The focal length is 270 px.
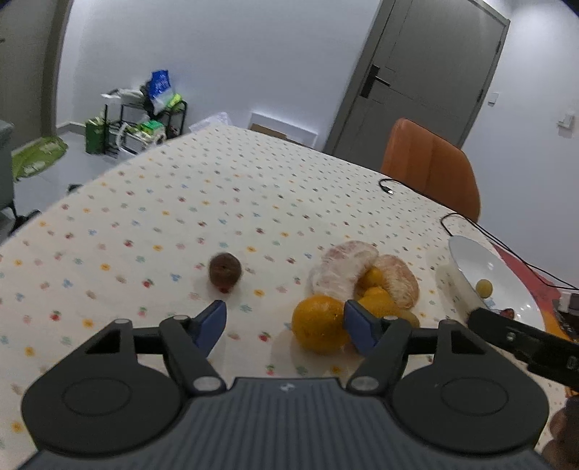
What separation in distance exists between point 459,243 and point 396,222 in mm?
104

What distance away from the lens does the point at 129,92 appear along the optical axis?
4.589 feet

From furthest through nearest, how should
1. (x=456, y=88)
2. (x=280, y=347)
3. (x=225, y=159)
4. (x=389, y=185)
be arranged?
(x=456, y=88)
(x=389, y=185)
(x=225, y=159)
(x=280, y=347)

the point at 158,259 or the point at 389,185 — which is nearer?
the point at 158,259

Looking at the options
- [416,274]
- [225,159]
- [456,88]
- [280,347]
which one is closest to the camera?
[280,347]

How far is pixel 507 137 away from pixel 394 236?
138.1cm

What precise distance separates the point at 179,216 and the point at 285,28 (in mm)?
1647

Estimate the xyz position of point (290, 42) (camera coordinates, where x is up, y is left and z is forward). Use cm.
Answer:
(121.8, -1.7, 131.8)

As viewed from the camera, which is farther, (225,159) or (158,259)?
(225,159)

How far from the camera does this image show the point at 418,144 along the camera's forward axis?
25.91 inches

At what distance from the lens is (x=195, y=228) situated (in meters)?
0.233

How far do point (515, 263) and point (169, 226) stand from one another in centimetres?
73.9

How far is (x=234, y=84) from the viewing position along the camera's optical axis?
150.0 cm

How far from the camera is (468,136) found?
4.644ft

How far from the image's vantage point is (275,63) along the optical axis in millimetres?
1404

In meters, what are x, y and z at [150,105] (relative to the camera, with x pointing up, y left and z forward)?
(0.903, 0.906, 1.451)

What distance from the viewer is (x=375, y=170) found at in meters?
1.694

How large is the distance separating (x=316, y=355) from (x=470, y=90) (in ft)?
6.389

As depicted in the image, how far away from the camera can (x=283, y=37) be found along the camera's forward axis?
1.303 metres

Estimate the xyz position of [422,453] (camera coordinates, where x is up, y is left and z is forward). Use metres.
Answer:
(-0.041, -0.026, 0.035)

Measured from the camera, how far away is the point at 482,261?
34.2cm

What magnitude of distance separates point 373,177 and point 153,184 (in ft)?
1.412
